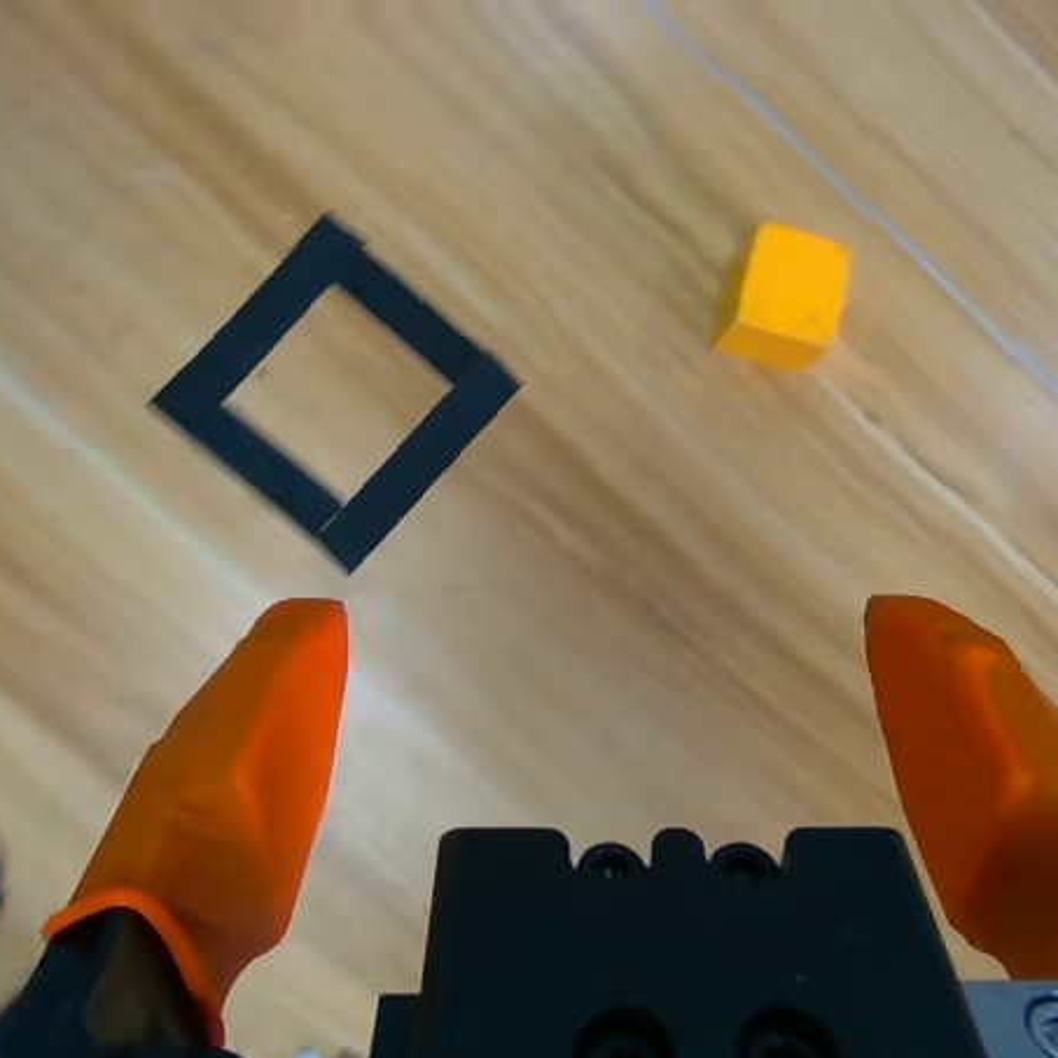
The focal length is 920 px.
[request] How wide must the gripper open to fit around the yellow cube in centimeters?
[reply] 4 cm, roughly.
